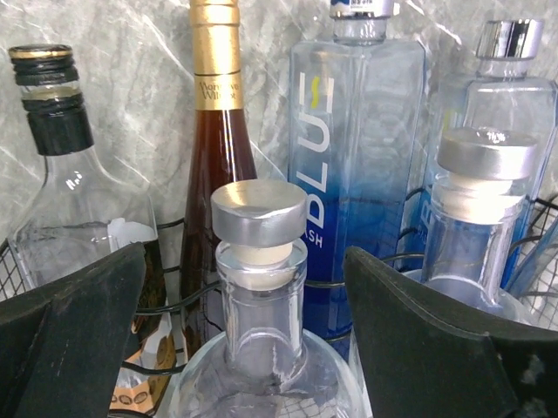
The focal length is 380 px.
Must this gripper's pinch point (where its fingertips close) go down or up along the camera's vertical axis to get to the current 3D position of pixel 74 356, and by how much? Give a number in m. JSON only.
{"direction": "down", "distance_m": 0.018}

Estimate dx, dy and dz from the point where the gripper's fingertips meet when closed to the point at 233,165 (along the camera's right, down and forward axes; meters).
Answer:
(-0.014, -0.045, 0.084)

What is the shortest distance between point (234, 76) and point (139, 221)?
10.8 cm

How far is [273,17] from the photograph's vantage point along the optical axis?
0.832 ft

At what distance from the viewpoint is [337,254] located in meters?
0.247

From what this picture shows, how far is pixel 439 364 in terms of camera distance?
0.070 metres

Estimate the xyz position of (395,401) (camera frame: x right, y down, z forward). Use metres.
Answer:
(0.028, 0.046, 0.092)

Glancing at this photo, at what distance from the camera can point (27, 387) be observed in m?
0.070

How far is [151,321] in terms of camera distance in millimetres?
243

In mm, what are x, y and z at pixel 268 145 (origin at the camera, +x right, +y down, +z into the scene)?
(-9, -48, 287)

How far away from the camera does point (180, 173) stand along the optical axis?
0.278 metres

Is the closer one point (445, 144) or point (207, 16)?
point (445, 144)

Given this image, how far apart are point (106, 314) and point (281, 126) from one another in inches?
8.13

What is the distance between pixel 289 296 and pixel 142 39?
0.194m

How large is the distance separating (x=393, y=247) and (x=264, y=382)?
6.06 inches

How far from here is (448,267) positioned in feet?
0.543

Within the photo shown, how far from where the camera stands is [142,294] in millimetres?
233

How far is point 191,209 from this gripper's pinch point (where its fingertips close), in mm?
105

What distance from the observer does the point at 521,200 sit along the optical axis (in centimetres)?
14.9

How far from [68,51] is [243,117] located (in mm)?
100

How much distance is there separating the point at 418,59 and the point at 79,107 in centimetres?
18.3

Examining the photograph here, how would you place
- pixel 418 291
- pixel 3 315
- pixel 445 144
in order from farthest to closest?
pixel 445 144, pixel 418 291, pixel 3 315

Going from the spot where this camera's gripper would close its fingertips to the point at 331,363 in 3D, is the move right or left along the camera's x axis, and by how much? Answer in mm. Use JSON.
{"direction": "right", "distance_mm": 39}

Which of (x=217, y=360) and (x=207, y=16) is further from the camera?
(x=207, y=16)

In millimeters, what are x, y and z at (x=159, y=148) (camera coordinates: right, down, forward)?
(-86, -44, 267)

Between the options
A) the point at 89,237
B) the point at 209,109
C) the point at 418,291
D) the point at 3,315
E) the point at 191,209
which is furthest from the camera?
the point at 191,209

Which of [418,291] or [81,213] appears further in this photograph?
[81,213]
